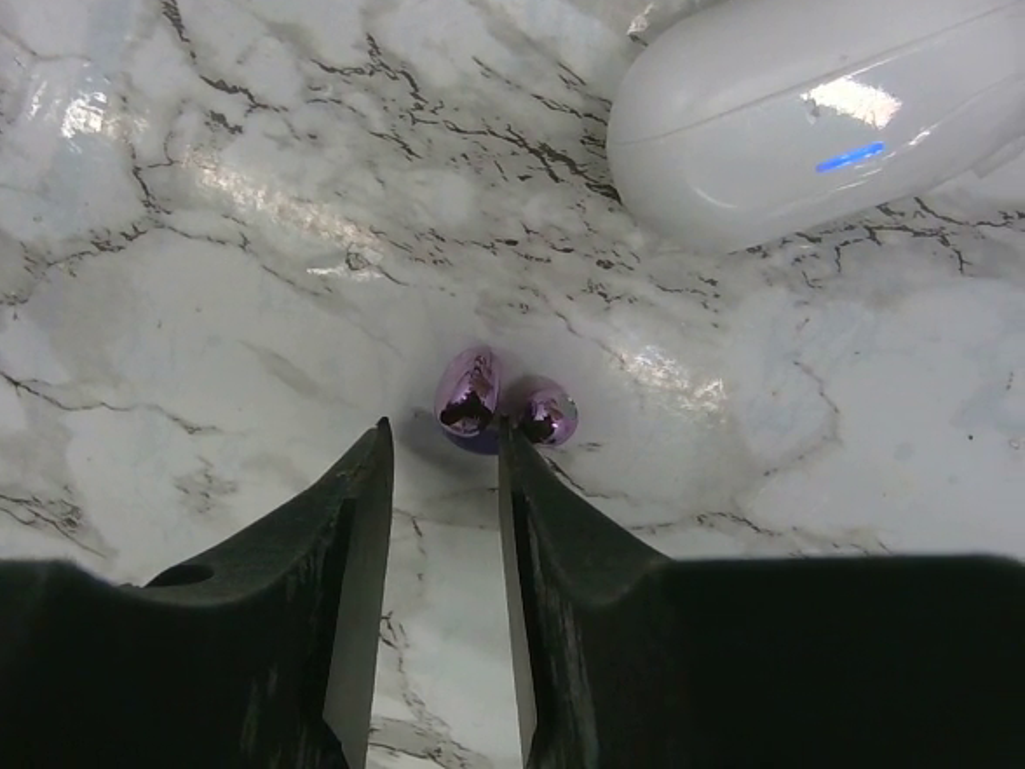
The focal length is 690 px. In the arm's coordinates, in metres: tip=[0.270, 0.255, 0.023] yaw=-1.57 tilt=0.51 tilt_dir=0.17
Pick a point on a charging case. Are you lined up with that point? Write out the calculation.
Charging case: pixel (834, 93)
Spot straight below the gripper: (447, 431)
Gap right in the image: about 0.063 m
Gap up in the image: about 0.071 m
Image right, in the arm's axes = (cos(yaw), sin(yaw)) = (cos(-1.57), sin(-1.57)) = (0.001, -1.000)
Image up, in the arm's axes = (-sin(yaw), cos(yaw)) = (1.000, 0.001)
Move = gap right * image right + gap up * image up = 0.063 * (0.001, -1.000) + 0.071 * (1.000, 0.001) = (0.071, -0.063) m
Target = tip + move = (0.270, 0.255) + (0.071, -0.063) = (0.341, 0.192) m
Distance to move = sqrt(0.071^2 + (-0.063)^2) = 0.095 m
Lined up (within 0.02 m)? 0.095 >= 0.02, so no
